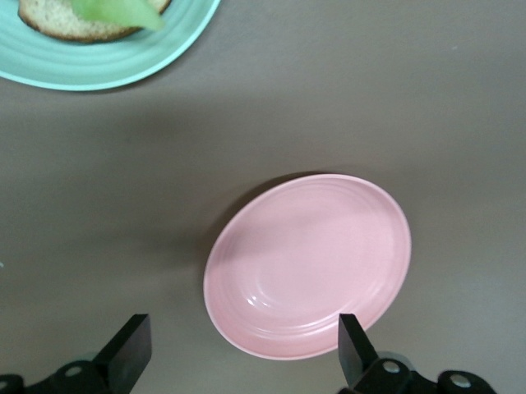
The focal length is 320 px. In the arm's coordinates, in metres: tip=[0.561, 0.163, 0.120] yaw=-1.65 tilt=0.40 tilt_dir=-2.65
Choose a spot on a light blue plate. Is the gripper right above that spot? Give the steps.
Light blue plate: pixel (35, 59)
Where the gripper would land: (223, 228)
Offset right in the image: about -0.103 m
Offset up in the image: about 0.127 m
Image right, in the arm's axes = (cos(yaw), sin(yaw)) = (cos(-1.65), sin(-1.65)) = (-0.079, -0.997)
Image up, in the arm's axes = (-sin(yaw), cos(yaw)) = (0.997, -0.079)
Move = offset right * image right + offset up * image up = -0.103 * (-0.079, -0.997) + 0.127 * (0.997, -0.079) = (0.135, 0.093) m
Goal = tip + move = (0.561, 0.163) + (0.135, 0.093) = (0.696, 0.256) m
Length of the move = sqrt(0.135^2 + 0.093^2) = 0.164 m
Lined up (within 0.02 m)? 0.164 >= 0.02, so no
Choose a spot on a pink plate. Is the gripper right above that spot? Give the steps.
Pink plate: pixel (316, 250)
Where the gripper would land: (223, 228)
Offset right in the image: about 0.088 m
Offset up in the image: about -0.047 m
Image right, in the arm's axes = (cos(yaw), sin(yaw)) = (cos(-1.65), sin(-1.65)) = (-0.079, -0.997)
Image up, in the arm's axes = (-sin(yaw), cos(yaw)) = (0.997, -0.079)
Move = offset right * image right + offset up * image up = 0.088 * (-0.079, -0.997) + (-0.047) * (0.997, -0.079) = (-0.054, -0.084) m
Goal = tip + move = (0.561, 0.163) + (-0.054, -0.084) = (0.507, 0.079) m
Length of the move = sqrt((-0.054)^2 + (-0.084)^2) = 0.100 m
Lined up (within 0.02 m)? 0.100 >= 0.02, so no
